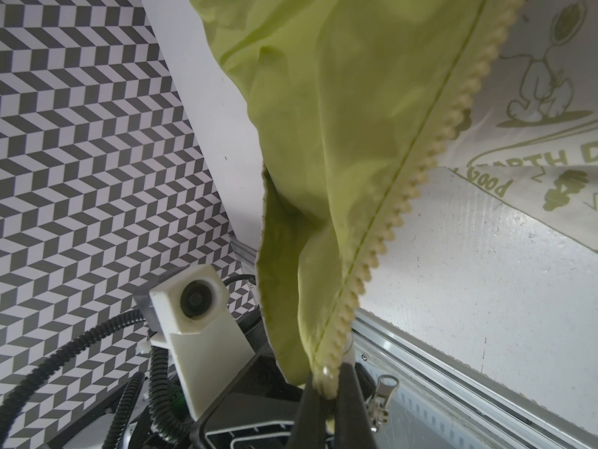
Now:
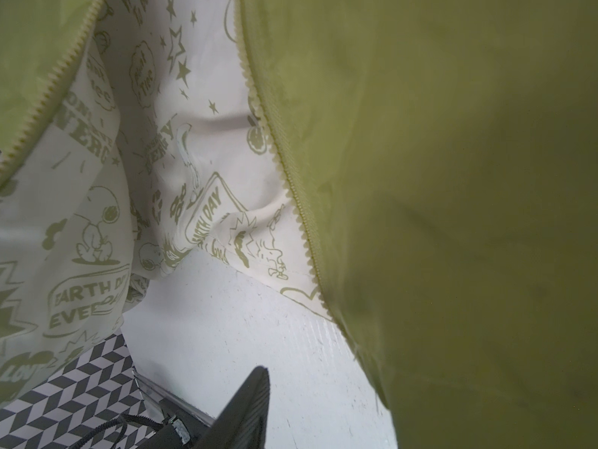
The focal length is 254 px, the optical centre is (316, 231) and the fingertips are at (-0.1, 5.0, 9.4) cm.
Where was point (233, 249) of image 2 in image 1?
[543, 188]
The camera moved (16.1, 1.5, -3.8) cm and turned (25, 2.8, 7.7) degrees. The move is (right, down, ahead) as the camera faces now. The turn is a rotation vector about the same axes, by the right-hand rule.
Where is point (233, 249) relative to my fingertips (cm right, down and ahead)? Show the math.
Same point in image 1: (543, 188)
Lens distortion: small
Without the rotation = (543, 188) rotated by (-25, -2.8, -7.7) degrees = (521, 271)
Shift in x = 521 - 233 = 288 px
Pixels from centre = 521 - 316 = 205 px
Depth = (focal length · move right - pixels from centre · move ahead) / shift = (254 · 16.1 - 205 · (-3.8)) / 288 = (4089.4 - (-779)) / 288 = 4868.4 / 288 = 16.9 cm
Right of the camera = (x - centre x) · depth / focal length = (233 - 316) · 16.9 / 254 = -5.5 cm
Down from the camera = (y - centre y) · depth / focal length = (249 - 231) · 16.9 / 254 = 1.2 cm
Offset = (right, down, depth) - fingertips = (-5.5, 1.2, 16.9) - (-0.1, 5.0, 9.4) = (-5.4, -3.8, 7.5) cm
Between the fingers? no
